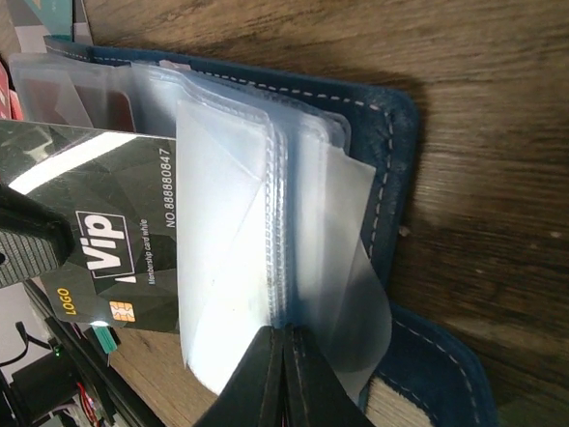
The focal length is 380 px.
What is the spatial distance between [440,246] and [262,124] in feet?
0.127

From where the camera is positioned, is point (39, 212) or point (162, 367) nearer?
point (39, 212)

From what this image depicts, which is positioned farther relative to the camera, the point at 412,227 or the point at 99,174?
the point at 99,174

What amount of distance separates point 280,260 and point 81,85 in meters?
0.085

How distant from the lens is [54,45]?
0.451 ft

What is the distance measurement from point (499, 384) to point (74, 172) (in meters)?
0.112

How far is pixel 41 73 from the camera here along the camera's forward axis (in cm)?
12.1

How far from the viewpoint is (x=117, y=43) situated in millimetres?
117

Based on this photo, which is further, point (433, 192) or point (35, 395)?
point (35, 395)

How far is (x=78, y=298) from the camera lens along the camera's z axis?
5.32 inches

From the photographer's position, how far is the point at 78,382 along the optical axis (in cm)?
6.4

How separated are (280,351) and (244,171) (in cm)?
3.7

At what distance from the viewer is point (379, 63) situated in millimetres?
61

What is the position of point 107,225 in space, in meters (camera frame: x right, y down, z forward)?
(-0.055, 0.004, 0.115)

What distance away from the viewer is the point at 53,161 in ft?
0.335

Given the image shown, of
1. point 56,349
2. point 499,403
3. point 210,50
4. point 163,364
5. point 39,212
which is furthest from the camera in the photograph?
point 56,349

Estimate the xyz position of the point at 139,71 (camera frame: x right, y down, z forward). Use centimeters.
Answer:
(-3.9, -3.9, 10.1)

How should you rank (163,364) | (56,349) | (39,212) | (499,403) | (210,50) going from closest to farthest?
(499,403) < (210,50) < (39,212) < (163,364) < (56,349)

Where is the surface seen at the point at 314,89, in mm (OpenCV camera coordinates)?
(6, -23, 70)

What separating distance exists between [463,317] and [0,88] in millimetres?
284

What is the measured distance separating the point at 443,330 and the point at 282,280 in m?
0.033

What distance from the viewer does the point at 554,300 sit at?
5.6cm

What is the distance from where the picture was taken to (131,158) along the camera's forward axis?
0.099 m
